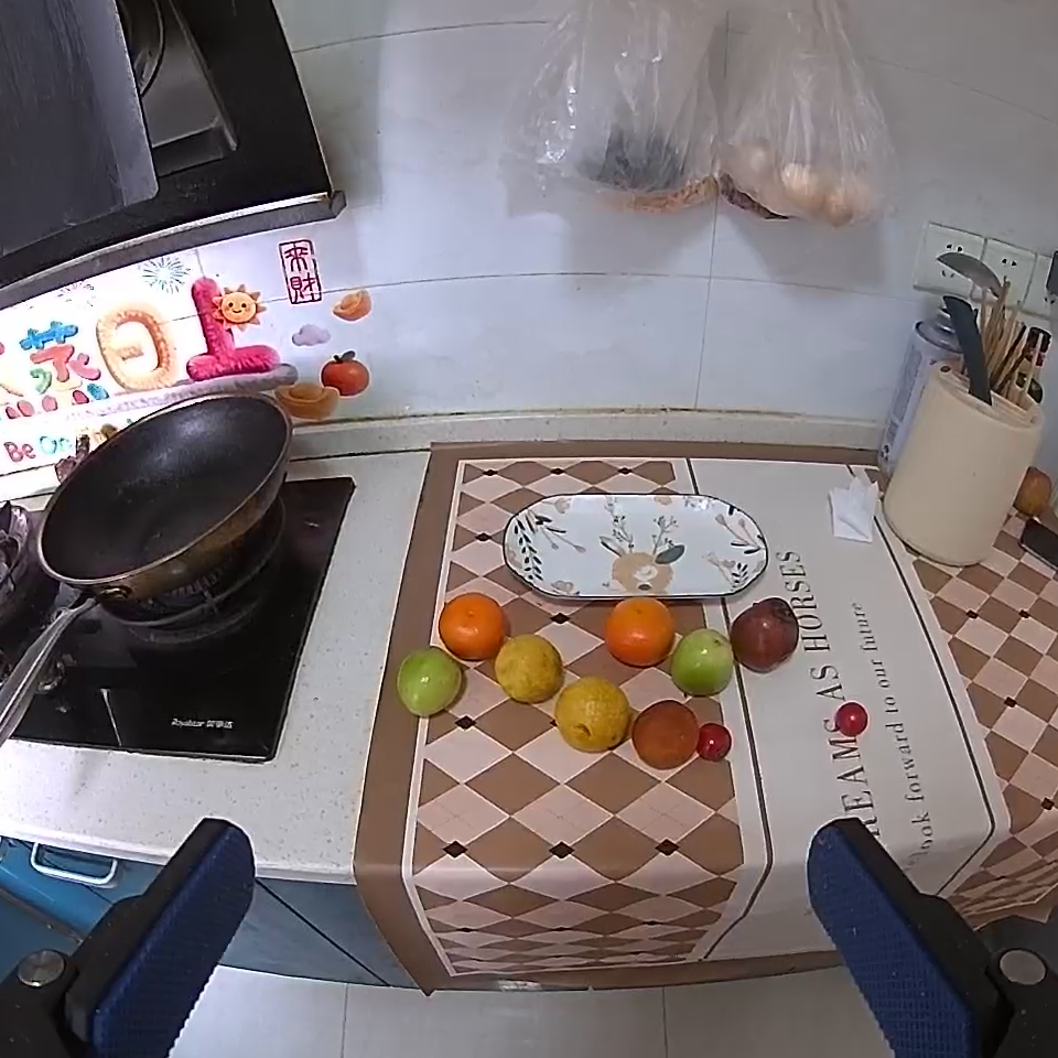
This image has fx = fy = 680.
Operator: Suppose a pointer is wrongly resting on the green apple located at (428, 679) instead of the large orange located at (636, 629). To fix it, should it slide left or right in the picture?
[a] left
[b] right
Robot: [b]
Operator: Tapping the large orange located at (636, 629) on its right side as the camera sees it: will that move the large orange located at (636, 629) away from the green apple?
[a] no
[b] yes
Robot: [a]
